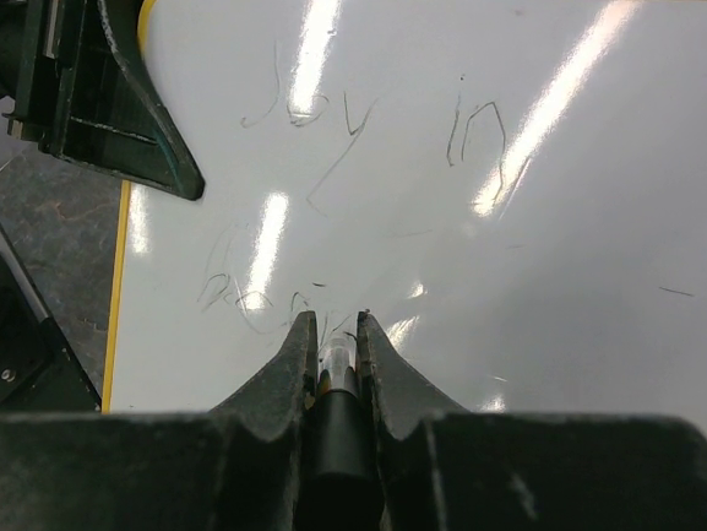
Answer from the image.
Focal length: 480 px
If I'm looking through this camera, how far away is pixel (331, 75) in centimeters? Approx. 23.0 cm
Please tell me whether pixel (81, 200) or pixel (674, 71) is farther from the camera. Pixel (81, 200)
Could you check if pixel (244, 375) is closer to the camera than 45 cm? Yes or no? Yes
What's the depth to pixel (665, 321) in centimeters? Approx. 17.4 cm
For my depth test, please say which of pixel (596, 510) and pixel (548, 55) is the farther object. Pixel (548, 55)
